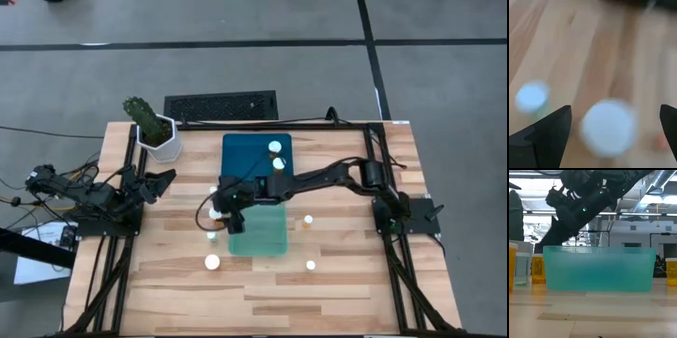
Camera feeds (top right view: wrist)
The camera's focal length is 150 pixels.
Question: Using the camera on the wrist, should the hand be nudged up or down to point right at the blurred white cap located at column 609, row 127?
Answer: down

